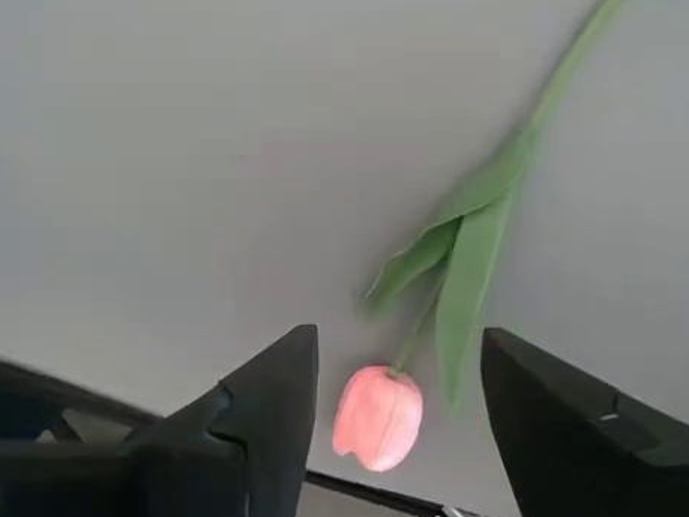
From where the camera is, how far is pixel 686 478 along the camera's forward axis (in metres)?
0.048

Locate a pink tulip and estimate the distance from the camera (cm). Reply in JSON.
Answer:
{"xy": [379, 415], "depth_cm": 20.7}

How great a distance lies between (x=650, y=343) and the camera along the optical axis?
0.665 feet

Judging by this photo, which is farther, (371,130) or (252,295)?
(252,295)

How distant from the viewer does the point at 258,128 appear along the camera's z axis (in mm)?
186

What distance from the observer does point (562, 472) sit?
72 mm

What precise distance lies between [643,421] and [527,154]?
0.132 meters

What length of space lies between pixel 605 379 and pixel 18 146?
26.8 cm

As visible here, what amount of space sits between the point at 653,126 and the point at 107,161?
20.8 centimetres

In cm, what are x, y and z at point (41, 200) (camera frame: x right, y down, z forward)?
(-12.8, -2.4, 20.7)

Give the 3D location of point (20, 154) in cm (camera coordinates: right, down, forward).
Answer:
(-13.2, -4.3, 20.0)

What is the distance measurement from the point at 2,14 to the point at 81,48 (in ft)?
0.098

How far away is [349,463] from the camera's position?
246 mm

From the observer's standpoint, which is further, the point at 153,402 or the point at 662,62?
the point at 153,402

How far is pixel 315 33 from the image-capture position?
171mm

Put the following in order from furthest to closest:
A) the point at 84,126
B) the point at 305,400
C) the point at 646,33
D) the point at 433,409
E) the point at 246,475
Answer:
the point at 433,409 > the point at 84,126 > the point at 646,33 > the point at 305,400 > the point at 246,475

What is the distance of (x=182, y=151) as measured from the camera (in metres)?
0.193

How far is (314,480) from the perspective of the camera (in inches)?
10.03
